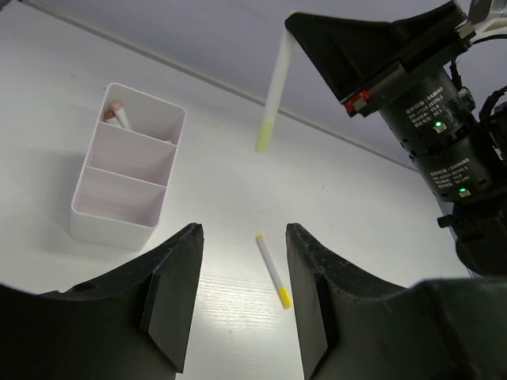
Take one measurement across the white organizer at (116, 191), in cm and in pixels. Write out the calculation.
Physical span ≈ 19.3 cm
Edges: (105, 244), (150, 95)
Apparent span = √((150 − 105)² + (244 − 95)²) = 156 px
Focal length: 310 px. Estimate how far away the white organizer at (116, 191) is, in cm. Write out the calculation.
Depth = focal length × physical span ÷ apparent span = 310 × 19.3 ÷ 156 = 38.4 cm
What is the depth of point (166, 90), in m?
0.593
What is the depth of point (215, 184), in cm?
53.0
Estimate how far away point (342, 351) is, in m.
0.063
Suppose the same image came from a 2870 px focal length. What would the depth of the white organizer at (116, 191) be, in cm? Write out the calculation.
Depth = focal length × physical span ÷ apparent span = 2870 × 19.3 ÷ 156 = 355.1 cm
